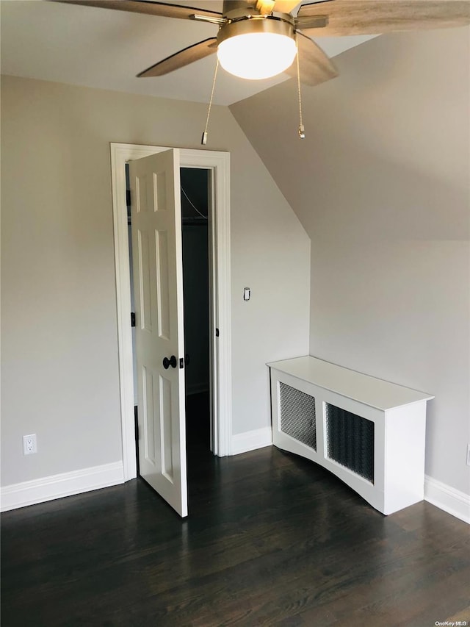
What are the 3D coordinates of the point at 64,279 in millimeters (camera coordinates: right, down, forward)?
(-1005, -200, 2865)

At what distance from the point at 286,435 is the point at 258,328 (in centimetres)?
82

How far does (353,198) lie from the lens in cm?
300

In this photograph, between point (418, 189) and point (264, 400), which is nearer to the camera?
point (418, 189)

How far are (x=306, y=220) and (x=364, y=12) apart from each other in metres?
2.33

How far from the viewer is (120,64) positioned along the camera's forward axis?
94.4 inches

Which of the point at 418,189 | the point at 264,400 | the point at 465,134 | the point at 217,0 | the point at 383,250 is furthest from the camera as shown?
the point at 264,400

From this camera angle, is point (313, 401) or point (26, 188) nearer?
point (26, 188)

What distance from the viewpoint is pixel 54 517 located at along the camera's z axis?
9.20 feet

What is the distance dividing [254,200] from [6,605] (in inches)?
107

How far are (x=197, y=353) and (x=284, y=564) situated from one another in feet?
9.38

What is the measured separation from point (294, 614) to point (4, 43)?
2789mm

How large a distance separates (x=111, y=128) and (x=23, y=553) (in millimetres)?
2401

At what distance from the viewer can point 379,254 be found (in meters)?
3.14

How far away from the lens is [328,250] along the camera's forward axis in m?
3.57

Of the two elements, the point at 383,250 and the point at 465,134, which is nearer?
the point at 465,134

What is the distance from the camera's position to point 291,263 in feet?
12.1

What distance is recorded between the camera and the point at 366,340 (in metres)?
3.32

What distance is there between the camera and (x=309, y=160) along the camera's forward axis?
3.05 metres

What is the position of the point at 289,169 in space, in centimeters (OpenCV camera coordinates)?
(37, -97, 326)

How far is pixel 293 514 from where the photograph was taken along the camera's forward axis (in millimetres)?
2811

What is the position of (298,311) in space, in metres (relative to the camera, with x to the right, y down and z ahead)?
(0.50, -0.02, 3.79)

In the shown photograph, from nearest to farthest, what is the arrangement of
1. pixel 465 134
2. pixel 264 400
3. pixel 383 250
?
pixel 465 134
pixel 383 250
pixel 264 400
